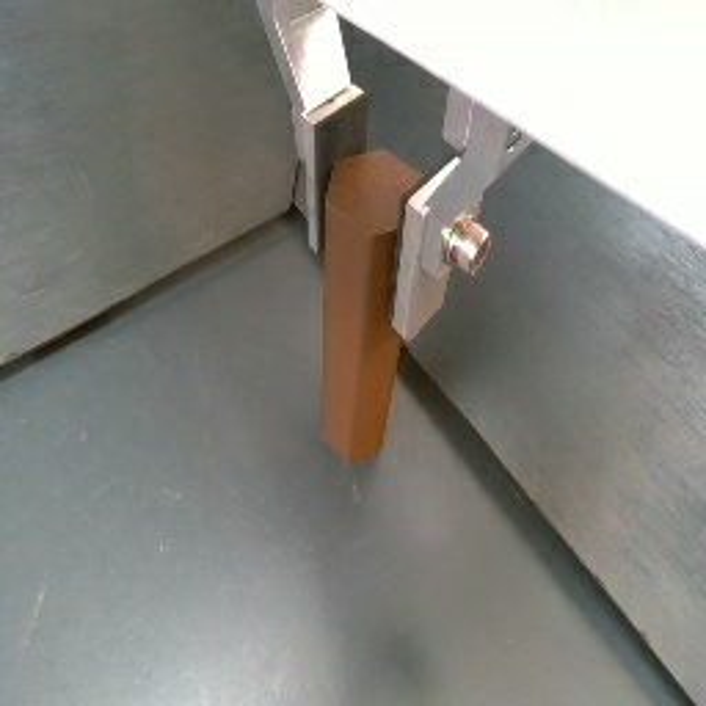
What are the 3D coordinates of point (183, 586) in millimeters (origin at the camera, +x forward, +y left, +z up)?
(168, 63, -68)

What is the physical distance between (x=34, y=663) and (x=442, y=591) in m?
0.152

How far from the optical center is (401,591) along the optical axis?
0.173 m

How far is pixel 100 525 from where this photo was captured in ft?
0.580

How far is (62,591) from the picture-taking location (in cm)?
16.4

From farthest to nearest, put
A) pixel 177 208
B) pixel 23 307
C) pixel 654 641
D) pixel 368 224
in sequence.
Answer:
1. pixel 177 208
2. pixel 23 307
3. pixel 654 641
4. pixel 368 224

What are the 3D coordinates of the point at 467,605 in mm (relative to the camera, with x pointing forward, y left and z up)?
(172, -49, -75)

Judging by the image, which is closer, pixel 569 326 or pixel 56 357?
pixel 569 326

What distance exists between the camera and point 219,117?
0.242m

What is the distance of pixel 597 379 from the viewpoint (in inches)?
6.84

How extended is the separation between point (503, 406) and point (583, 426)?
0.104ft

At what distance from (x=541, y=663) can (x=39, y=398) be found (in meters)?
0.235

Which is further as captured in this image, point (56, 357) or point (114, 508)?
point (56, 357)

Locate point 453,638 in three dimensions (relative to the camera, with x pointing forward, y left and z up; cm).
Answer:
(16.6, -4.2, -8.2)

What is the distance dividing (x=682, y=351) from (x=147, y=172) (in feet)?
0.821

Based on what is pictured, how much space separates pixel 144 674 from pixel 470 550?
0.428 feet

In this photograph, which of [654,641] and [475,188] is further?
[654,641]

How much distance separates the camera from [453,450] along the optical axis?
0.205 metres

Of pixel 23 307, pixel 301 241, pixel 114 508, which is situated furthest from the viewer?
pixel 301 241

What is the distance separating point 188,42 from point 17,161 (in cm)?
9.5

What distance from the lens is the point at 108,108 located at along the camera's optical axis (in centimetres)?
21.5

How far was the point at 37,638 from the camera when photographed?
0.156 m

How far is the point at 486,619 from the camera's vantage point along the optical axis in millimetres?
170
